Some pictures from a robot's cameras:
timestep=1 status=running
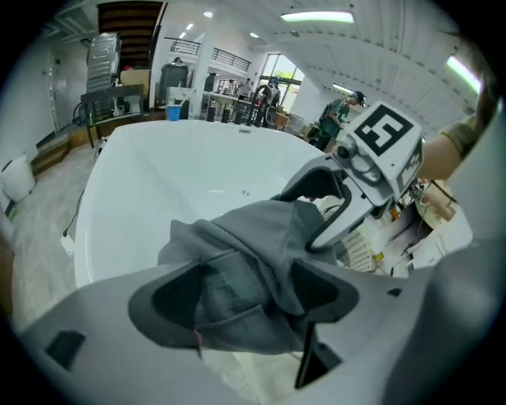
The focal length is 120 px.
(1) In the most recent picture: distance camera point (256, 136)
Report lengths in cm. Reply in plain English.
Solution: It's about 83.6 cm away.
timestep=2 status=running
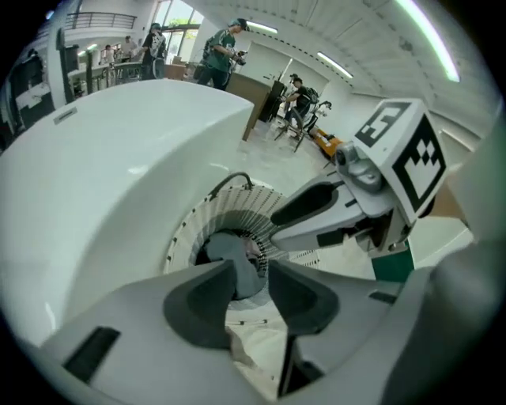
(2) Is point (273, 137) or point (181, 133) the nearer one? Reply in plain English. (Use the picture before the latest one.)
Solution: It looks like point (181, 133) is nearer.
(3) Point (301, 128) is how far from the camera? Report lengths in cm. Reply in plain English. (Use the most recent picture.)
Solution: It's 167.9 cm away.
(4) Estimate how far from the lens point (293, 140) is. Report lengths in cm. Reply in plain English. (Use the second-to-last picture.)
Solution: I'd estimate 114.7 cm.
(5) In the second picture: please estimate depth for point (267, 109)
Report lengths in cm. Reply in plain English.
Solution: Depth: 247.3 cm.
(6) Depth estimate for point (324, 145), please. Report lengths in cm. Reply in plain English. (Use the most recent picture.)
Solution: Maybe 295.5 cm.
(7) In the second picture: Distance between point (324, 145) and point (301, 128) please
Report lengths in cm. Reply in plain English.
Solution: Best guess: 188.7 cm.
